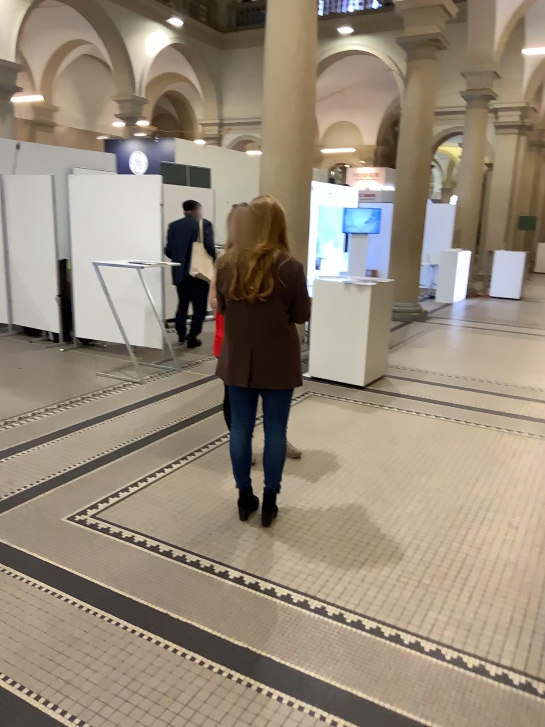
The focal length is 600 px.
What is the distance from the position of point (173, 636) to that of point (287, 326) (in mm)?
1431

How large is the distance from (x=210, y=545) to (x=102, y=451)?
1.40 meters

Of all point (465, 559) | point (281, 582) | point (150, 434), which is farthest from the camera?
point (150, 434)

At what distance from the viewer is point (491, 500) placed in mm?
3520

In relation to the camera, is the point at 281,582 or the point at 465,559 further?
the point at 465,559

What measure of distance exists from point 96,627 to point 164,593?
0.31 metres

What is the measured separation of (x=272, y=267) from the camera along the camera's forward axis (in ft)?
9.30

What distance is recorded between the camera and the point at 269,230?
2859mm

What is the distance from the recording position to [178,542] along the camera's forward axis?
2.93 meters

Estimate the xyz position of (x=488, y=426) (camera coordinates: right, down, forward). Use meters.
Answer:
(1.71, 0.51, 4.81)

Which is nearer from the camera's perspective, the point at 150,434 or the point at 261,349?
the point at 261,349

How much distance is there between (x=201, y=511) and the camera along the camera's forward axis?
10.6 ft

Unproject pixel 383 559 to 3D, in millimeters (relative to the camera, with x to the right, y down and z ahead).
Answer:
(520, 941, 2871)

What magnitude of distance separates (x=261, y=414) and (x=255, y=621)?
40.0 inches

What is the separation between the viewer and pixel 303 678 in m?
2.10

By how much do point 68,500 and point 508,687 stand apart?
7.68ft

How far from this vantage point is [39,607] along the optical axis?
96.1 inches

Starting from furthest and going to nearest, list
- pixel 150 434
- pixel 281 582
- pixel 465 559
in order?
pixel 150 434 → pixel 465 559 → pixel 281 582

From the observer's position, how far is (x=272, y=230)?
287cm

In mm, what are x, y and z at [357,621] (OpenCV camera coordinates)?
(337, 1044, 2422)

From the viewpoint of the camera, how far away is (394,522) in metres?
3.22

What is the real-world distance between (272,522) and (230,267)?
1.33 meters
